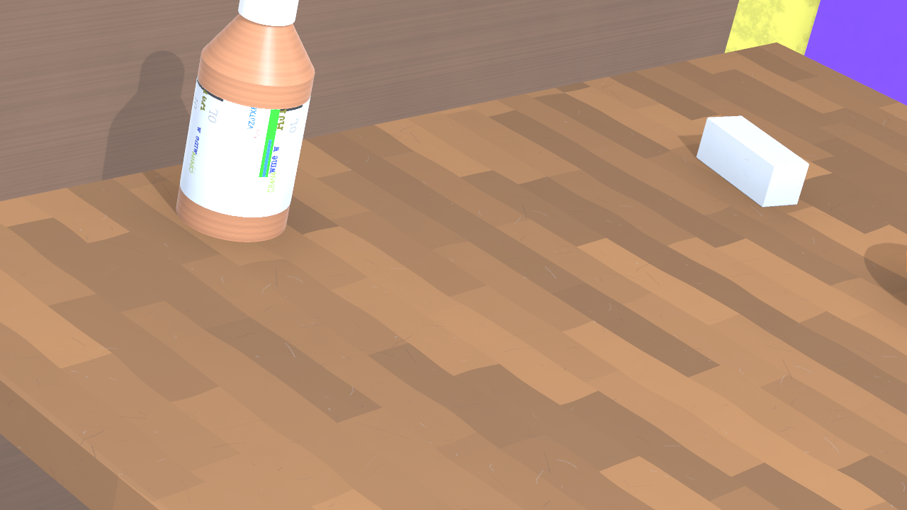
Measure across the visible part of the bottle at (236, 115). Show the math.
Actual size: about 5.9 cm
Edge pixels: (192, 108), (304, 127)
Size in pixels = sqrt((304 - 192)^2 + (127 - 108)^2) = 114 px
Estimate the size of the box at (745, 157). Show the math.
Actual size: about 7.7 cm
Edge pixels: (704, 128), (799, 195)
Size in pixels = sqrt((799 - 704)^2 + (195 - 128)^2) = 116 px
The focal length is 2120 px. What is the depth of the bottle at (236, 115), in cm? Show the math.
Depth = focal length * actual size / size in pixels = 2120 * 5.9 / 114 = 109.7 cm
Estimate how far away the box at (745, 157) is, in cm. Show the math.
Depth = focal length * actual size / size in pixels = 2120 * 7.7 / 116 = 140.7 cm
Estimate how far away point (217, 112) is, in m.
1.10
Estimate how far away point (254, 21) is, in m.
1.09
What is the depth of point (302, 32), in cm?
130.2
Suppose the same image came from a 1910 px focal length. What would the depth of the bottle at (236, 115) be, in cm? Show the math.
Depth = focal length * actual size / size in pixels = 1910 * 5.9 / 114 = 98.9 cm
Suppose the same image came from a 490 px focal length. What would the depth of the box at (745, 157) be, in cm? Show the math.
Depth = focal length * actual size / size in pixels = 490 * 7.7 / 116 = 32.5 cm
